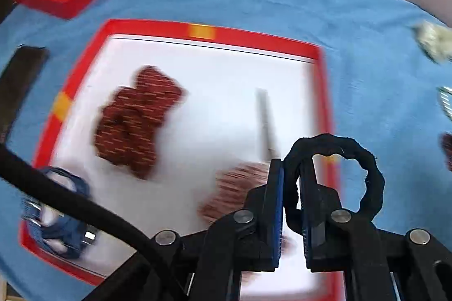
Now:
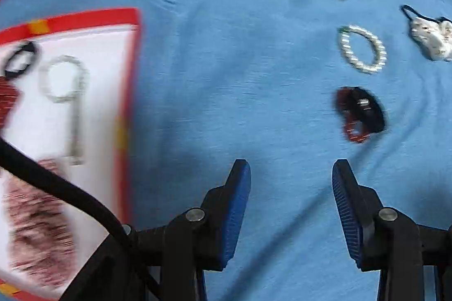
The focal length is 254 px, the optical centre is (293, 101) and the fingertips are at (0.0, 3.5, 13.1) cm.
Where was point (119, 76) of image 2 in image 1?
[305, 102]
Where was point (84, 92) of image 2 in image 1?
[270, 108]
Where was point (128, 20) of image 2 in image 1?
[308, 54]
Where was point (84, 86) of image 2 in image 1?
[268, 102]
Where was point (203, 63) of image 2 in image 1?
[364, 102]
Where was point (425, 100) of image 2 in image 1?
out of view
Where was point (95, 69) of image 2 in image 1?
[278, 90]
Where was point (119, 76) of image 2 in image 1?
[306, 102]
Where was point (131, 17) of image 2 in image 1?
[308, 52]
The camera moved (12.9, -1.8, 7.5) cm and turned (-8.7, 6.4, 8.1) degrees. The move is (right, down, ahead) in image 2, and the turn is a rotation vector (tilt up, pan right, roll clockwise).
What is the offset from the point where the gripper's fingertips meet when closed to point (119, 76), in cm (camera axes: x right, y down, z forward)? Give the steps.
Same point in image 1: (305, 102)
Lens distortion: too large to triangulate
Depth by eye ~ 18.3 cm
Right of the camera ~ -15.2 cm
Down from the camera ~ -2.2 cm
Offset = (right, down, depth) - fingertips = (-15.2, -2.2, 18.3) - (0.0, 3.5, 13.1) = (-15.2, -5.7, 5.2) cm
Between the fingers? no
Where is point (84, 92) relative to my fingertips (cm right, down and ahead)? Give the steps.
Same point in image 1: (270, 108)
Lens distortion: too large to triangulate
Depth by eye ~ 16.5 cm
Right of the camera ~ -18.1 cm
Down from the camera ~ -0.8 cm
Offset = (right, down, depth) - fingertips = (-18.1, -0.8, 16.5) - (0.0, 3.5, 13.1) = (-18.1, -4.3, 3.4) cm
Between the fingers? no
